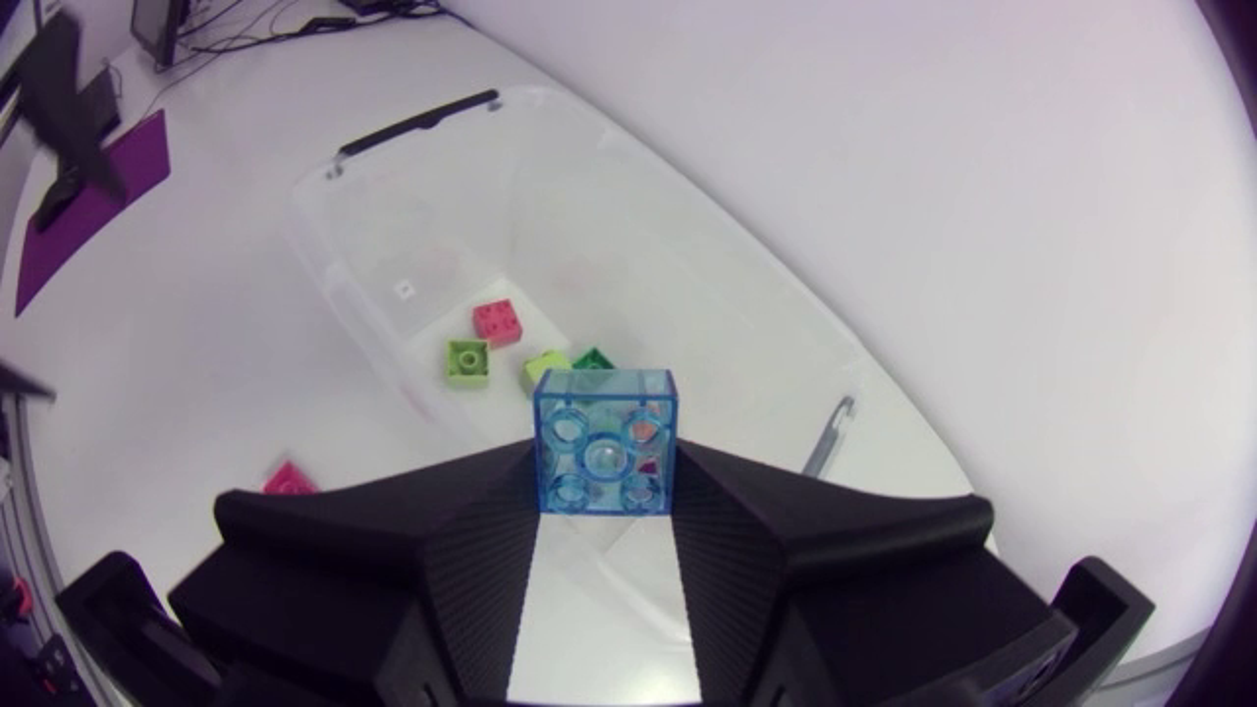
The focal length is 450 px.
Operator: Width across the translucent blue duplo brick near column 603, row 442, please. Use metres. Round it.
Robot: Approximately 0.03 metres.
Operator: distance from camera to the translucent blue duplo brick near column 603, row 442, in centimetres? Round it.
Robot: Approximately 9 centimetres.
